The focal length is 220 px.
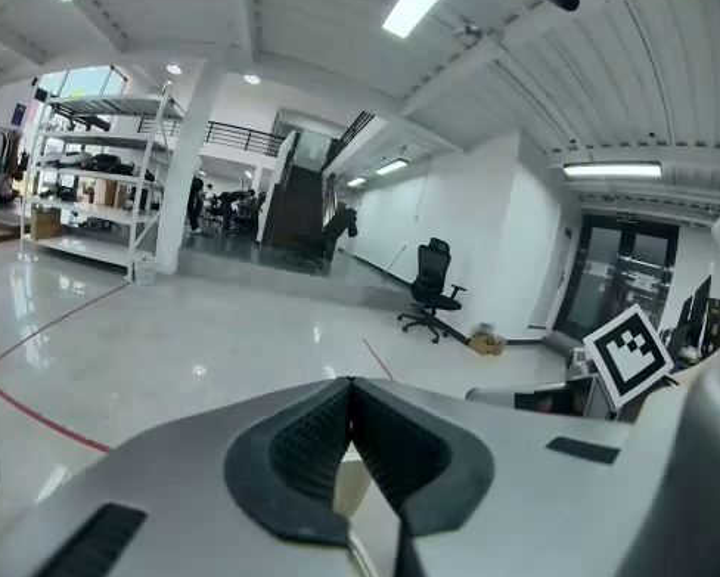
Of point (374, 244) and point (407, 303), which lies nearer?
point (407, 303)

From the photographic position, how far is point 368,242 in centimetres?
574.1

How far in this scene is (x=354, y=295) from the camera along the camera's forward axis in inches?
118.94

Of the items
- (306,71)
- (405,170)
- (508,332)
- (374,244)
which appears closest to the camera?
(306,71)

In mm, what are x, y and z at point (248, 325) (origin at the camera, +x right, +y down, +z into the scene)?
(-905, 312, 1685)

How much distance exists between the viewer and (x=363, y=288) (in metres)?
3.04

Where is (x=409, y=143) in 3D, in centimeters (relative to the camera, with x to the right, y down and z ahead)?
(91.9, -258.0, 349.4)

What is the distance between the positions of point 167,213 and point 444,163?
410.4 cm

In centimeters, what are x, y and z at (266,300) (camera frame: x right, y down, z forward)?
(-102.5, 13.8, 231.6)

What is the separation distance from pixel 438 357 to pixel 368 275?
216.7 centimetres

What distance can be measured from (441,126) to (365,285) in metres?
2.52

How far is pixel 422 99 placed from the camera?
6.499ft

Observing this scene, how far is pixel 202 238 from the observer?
10.350 feet

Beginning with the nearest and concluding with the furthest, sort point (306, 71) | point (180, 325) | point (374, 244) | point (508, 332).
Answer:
point (180, 325)
point (306, 71)
point (508, 332)
point (374, 244)

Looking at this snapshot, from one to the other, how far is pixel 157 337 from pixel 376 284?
9.161 ft

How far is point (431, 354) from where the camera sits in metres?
2.12

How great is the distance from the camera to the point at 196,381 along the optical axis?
0.95 meters

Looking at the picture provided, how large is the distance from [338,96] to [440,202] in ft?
7.25

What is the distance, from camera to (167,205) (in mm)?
1869

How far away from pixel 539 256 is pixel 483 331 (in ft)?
4.75

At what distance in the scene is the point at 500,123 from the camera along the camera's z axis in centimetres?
210.9

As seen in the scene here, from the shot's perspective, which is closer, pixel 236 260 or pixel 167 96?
pixel 167 96

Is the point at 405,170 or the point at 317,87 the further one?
the point at 405,170
